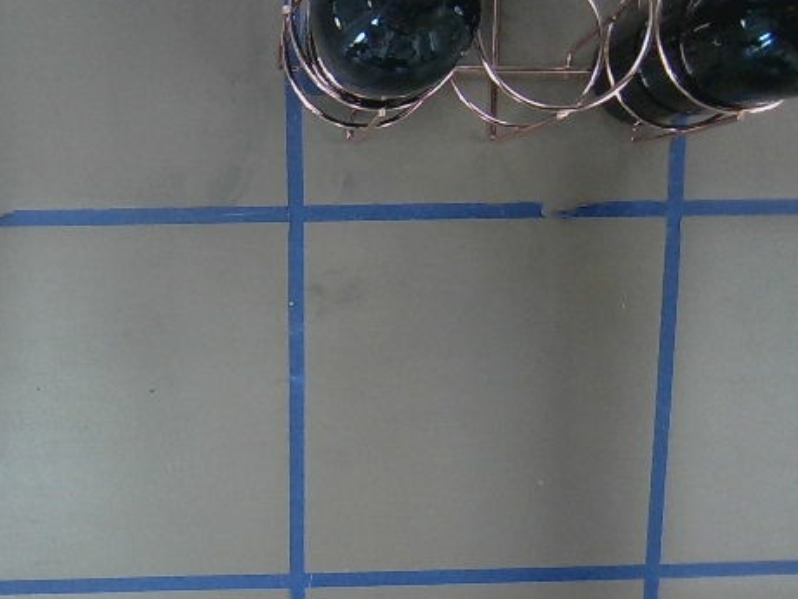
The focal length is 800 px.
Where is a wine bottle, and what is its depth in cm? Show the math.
Location: (392, 21)
Edges: (309, 30), (474, 30)
Size in the image = 474 - 309 = 165 px
Actual size ≈ 6.7 cm
Distance = focal length × actual size / size in the image = 800 × 6.7 / 165 = 32.5 cm
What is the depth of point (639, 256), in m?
0.507
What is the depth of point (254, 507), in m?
0.527
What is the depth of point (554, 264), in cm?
50.6
